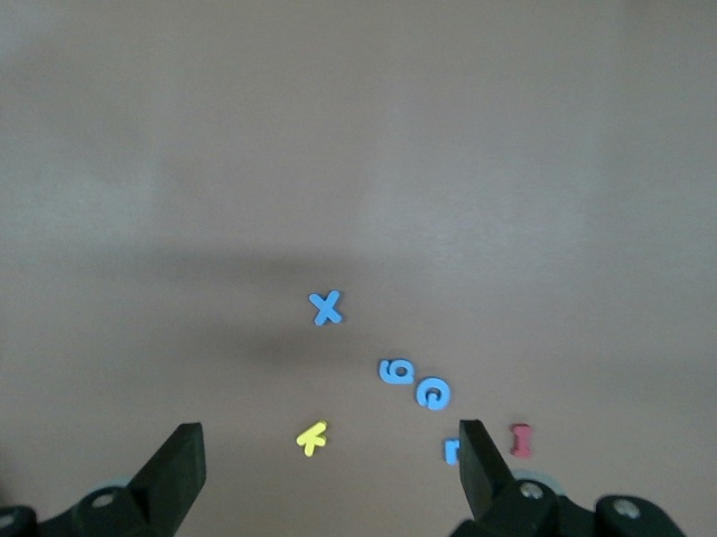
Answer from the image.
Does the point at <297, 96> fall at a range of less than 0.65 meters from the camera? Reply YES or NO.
YES
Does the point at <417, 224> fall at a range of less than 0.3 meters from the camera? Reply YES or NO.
NO
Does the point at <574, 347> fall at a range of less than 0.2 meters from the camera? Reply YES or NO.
NO
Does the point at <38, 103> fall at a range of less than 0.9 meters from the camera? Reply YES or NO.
YES
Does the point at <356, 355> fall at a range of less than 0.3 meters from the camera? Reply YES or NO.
NO
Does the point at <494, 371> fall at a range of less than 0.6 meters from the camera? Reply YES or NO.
YES
